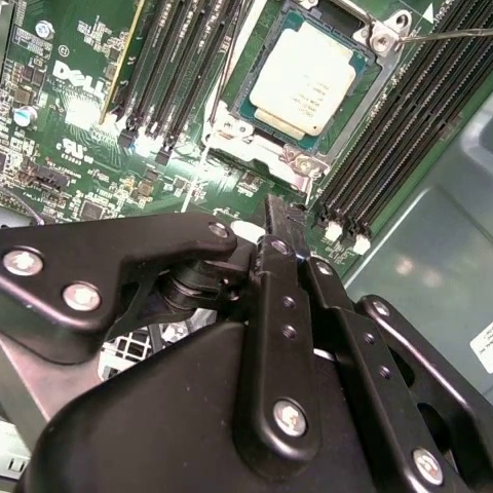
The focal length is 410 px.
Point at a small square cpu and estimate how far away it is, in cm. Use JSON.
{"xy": [308, 80], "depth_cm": 19.8}
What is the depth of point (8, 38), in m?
0.193
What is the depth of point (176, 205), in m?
0.243
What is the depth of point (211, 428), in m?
0.063
